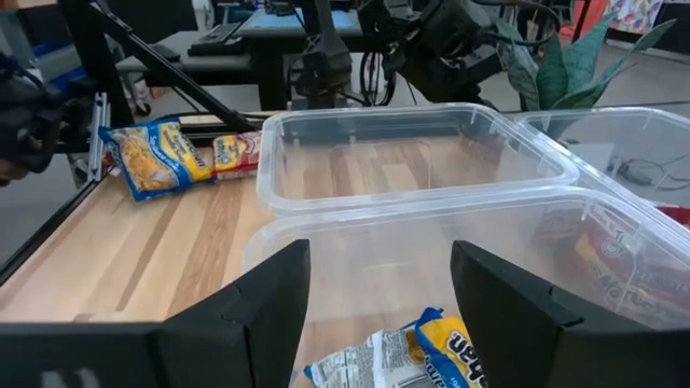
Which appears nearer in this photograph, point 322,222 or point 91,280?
point 322,222

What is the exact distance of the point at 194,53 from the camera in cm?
114.8

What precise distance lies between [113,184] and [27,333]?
638 mm

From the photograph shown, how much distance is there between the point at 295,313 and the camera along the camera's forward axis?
0.285 ft

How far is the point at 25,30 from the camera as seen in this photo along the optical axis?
2545 mm

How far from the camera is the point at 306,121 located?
0.398m

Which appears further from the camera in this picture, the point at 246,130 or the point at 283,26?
the point at 283,26

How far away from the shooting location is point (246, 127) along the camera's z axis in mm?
678

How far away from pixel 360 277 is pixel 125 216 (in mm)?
390

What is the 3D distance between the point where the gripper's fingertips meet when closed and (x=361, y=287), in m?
0.187

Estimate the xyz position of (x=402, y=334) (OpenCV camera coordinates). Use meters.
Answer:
(0.039, 0.097, 0.247)

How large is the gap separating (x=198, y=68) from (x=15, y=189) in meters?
1.994

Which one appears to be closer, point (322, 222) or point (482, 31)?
point (322, 222)

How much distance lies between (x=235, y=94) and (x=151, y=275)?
2.763 feet

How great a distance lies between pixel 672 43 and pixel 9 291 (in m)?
6.644

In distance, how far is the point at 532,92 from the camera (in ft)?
1.438

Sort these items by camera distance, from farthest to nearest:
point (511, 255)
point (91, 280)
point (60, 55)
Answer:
point (60, 55) > point (91, 280) > point (511, 255)

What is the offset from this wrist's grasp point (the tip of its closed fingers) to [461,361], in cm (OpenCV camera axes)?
(6.2, 8.5, 11.0)

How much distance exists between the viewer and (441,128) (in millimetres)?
430

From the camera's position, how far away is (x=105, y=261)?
0.411 meters

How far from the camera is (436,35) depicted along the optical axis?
45.0 cm

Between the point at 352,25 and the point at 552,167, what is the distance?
0.886 meters

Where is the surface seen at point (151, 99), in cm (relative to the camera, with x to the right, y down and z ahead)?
(-189.9, -96.0, 335.7)

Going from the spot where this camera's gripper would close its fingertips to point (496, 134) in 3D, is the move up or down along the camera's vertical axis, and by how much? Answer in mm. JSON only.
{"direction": "up", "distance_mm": 89}

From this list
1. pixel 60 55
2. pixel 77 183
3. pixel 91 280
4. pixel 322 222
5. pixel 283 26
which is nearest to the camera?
pixel 322 222

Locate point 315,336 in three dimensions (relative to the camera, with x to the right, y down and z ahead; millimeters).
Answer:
(-29, 124, 313)

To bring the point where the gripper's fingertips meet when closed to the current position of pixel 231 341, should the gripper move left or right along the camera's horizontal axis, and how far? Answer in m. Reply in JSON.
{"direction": "left", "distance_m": 0.028}
